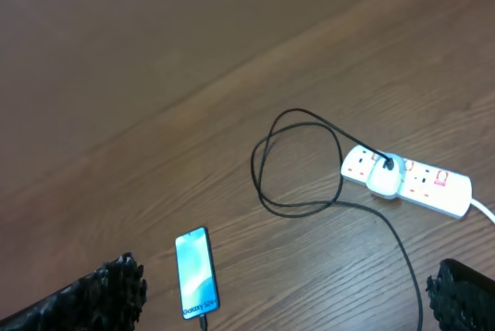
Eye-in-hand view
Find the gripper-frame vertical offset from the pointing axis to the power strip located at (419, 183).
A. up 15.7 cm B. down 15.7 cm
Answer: B.
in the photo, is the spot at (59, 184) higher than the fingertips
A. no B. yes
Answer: B.
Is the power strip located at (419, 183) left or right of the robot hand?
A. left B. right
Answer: B.
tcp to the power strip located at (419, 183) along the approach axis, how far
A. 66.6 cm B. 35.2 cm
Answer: B.
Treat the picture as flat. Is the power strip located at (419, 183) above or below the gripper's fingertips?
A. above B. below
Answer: A.
